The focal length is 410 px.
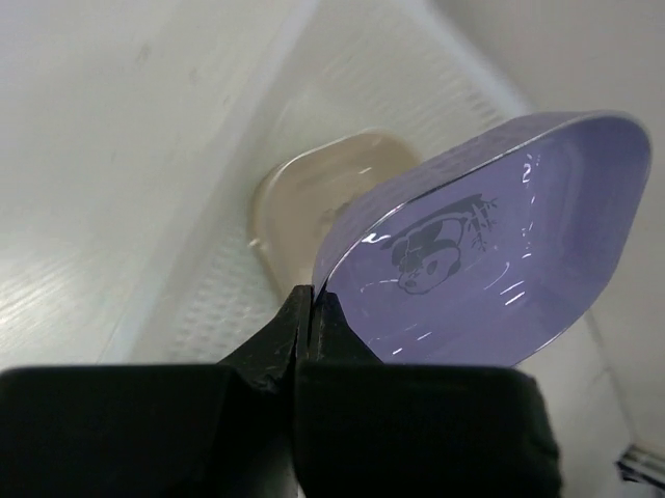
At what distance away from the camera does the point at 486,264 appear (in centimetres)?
20.7

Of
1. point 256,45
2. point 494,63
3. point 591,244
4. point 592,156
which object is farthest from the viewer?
point 494,63

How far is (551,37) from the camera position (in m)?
0.406

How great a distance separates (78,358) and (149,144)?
16.1 centimetres

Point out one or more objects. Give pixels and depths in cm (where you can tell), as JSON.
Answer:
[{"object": "cream plate", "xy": [301, 197], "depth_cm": 32.0}, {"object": "clear plastic bin", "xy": [197, 311]}, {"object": "purple plate", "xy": [499, 270], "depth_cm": 21.1}]

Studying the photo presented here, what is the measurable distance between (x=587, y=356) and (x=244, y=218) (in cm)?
51.4

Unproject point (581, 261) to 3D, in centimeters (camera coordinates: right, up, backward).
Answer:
(12.5, -0.5, -20.3)

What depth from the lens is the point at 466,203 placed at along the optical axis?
0.180 m

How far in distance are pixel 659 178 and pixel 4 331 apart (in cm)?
56.9

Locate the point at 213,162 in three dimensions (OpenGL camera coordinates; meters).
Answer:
(-0.094, 0.072, -0.322)

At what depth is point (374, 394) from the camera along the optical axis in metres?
0.032

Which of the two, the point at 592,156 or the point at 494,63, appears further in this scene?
the point at 494,63

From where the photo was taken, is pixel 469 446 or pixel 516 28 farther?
pixel 516 28

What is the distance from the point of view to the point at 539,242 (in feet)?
0.676

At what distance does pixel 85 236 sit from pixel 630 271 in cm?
56.2

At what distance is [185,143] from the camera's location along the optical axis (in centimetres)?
31.2

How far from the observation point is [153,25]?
30.0cm

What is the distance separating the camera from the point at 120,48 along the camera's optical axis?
0.953 ft
